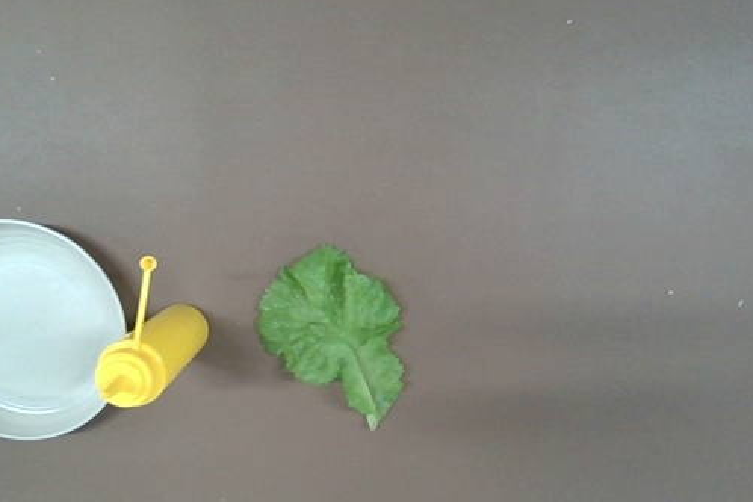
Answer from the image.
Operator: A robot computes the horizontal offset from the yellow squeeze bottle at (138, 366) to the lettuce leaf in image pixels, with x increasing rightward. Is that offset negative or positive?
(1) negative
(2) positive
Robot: 2
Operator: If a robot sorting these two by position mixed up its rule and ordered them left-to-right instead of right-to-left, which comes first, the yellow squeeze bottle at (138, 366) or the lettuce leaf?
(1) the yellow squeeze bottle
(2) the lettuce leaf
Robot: 1
